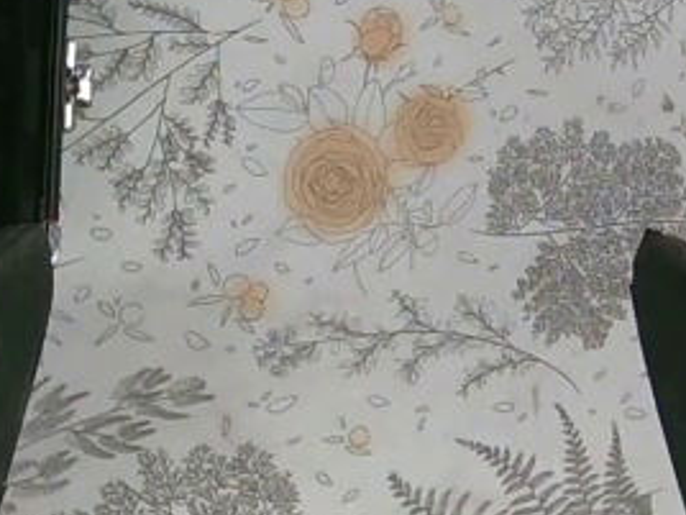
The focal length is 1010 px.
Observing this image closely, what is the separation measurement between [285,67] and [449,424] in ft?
0.479

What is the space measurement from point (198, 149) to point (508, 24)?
12.9cm

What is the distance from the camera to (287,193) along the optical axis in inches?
14.05

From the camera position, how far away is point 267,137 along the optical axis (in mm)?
352

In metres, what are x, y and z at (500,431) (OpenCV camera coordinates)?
(0.060, 0.065, 0.393)

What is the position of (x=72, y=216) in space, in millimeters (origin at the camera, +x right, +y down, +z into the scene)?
(-89, -14, 334)

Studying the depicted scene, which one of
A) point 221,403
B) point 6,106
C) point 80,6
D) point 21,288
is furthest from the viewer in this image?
point 221,403

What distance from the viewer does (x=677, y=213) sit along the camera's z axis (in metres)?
0.410

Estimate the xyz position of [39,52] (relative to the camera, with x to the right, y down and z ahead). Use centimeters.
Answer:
(-8.9, -6.0, 29.1)

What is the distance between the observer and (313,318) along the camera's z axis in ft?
1.195

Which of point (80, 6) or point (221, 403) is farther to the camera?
point (221, 403)

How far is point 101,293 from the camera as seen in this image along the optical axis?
0.340 m

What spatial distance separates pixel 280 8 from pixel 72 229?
10.4 cm

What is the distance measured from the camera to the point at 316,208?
361 millimetres

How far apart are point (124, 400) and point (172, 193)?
71mm

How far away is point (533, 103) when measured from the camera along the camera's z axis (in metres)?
0.384

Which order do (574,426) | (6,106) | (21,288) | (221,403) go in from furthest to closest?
(574,426) → (221,403) → (6,106) → (21,288)

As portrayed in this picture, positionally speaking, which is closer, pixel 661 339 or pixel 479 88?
pixel 661 339

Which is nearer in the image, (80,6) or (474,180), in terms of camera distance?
(80,6)

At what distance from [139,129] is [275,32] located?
2.31 inches

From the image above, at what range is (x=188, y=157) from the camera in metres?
0.344

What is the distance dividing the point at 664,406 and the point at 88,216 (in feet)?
0.772

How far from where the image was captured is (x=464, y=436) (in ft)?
1.273
